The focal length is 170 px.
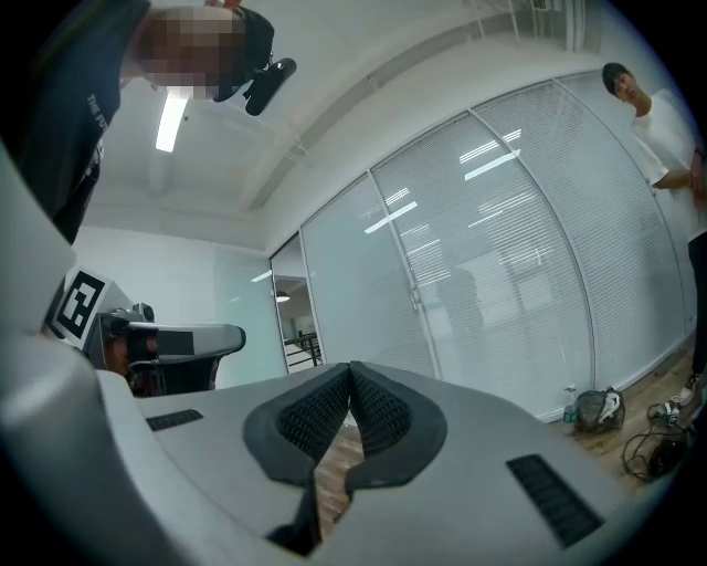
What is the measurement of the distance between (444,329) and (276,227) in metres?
2.649

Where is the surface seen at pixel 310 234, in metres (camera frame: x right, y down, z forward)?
(-0.483, -0.545, 1.944)

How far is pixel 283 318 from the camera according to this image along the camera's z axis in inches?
96.86

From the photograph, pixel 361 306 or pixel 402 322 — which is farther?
pixel 361 306

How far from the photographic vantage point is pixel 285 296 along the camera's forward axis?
2.490 meters

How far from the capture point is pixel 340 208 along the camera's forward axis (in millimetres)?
1678

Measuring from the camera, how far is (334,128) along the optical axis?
1.848 m

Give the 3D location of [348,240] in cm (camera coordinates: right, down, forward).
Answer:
(-2.4, -38.5, 159.0)

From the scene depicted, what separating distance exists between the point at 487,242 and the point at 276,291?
2671 mm

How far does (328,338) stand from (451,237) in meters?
1.457

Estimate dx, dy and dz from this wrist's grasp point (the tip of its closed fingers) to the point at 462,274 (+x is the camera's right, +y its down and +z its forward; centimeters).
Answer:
(74.3, -8.9, 87.8)

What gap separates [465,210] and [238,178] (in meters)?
3.110

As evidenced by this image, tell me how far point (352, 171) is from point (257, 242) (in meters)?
2.039

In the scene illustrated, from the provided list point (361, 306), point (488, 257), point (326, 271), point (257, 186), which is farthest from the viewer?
point (257, 186)

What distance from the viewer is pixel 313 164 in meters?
2.051

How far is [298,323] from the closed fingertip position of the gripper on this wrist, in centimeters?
251.0

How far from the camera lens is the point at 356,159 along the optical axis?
158.3 cm

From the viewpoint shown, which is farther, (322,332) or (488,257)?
(322,332)

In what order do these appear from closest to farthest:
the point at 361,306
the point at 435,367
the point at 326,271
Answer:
the point at 435,367, the point at 361,306, the point at 326,271

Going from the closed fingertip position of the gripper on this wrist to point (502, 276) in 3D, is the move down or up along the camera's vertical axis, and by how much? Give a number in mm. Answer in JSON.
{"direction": "up", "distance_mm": 73}

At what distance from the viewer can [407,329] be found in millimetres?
1205

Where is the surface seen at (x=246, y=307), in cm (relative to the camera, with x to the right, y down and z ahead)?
(-145.2, 38.8, 209.3)

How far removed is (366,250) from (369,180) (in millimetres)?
701

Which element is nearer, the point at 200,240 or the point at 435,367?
the point at 435,367

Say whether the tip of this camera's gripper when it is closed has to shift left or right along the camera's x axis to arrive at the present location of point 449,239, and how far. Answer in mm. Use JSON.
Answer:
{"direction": "right", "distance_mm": 685}

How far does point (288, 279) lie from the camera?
240.4 cm

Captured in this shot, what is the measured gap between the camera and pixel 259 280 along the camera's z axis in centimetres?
237.7
